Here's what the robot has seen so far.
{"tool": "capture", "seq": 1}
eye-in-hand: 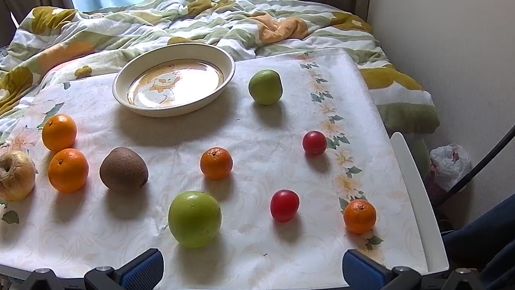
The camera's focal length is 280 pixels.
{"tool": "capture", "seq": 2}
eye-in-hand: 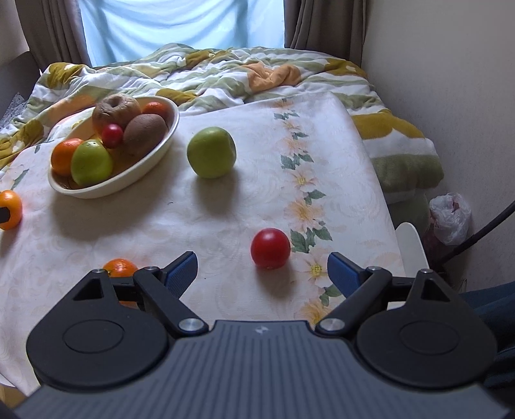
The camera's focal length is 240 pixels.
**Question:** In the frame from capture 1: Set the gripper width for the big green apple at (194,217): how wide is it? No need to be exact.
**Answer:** The physical width of the big green apple at (194,217) comes out to 5 cm.

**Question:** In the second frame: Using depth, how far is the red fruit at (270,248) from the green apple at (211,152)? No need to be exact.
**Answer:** The straight-line distance between the red fruit at (270,248) and the green apple at (211,152) is 10 cm.

